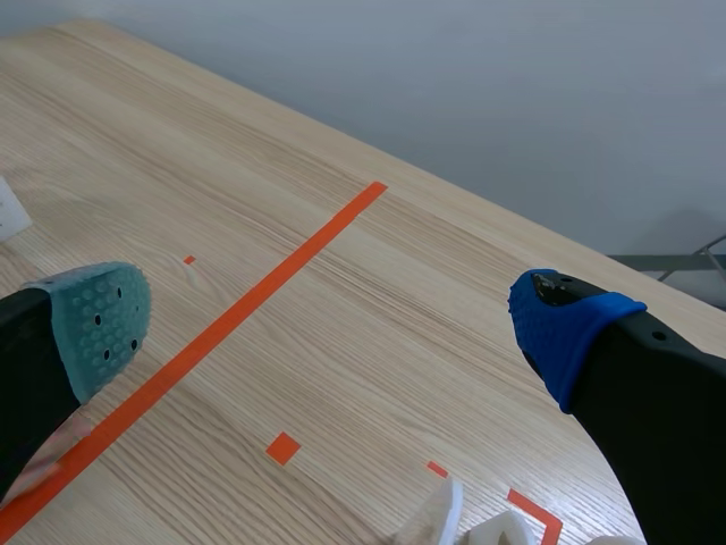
(1) Estimate how far the spot at column 484, row 407 lies from the spot at column 170, row 134 in the physical scene. Reply in plain English.
Solution: From the spot at column 170, row 134 to the spot at column 484, row 407 it is 0.511 m.
(2) How much distance separates the camera from the spot at column 170, row 134? Reply in plain English.
Solution: The spot at column 170, row 134 sits 0.583 m from the camera.
(3) Which has the larger distance to the camera, the spot at column 364, row 408 or the spot at column 453, row 243? Reply in plain English.
Solution: Given the spot at column 364, row 408 and the spot at column 453, row 243, the farther one from the lens is the spot at column 453, row 243.
(4) What distance separates the spot at column 381, row 299 from the spot at column 529, row 424? Reply in plain English.
Solution: The straight-line distance between the spot at column 381, row 299 and the spot at column 529, row 424 is 0.175 m.
(5) Checking: how far is the spot at column 529, row 424 from my camera right now? Reply in plain English.
Solution: The camera sees the spot at column 529, row 424 at a depth of 0.378 m.
(6) dist the spot at column 364, row 408 to the spot at column 394, row 377? Reply in plain English.
Solution: Measured point to point, the spot at column 364, row 408 and the spot at column 394, row 377 are 0.039 m apart.
(7) Let me know whether the spot at column 484, row 407 is farther from the camera than 0.18 m. Return a boolean.
Solution: true
(8) I'd like the distance from the camera to the spot at column 394, row 377. Reply in plain English.
Solution: The depth of the spot at column 394, row 377 is 0.392 m.
